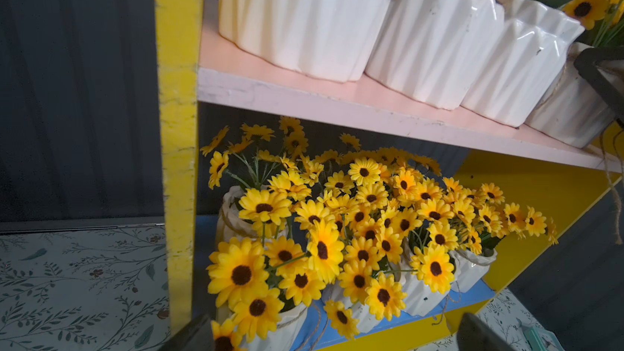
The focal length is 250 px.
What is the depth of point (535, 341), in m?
0.567
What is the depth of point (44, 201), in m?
0.432
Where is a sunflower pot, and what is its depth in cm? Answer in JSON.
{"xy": [302, 11], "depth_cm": 11.1}
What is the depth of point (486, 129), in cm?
17.7
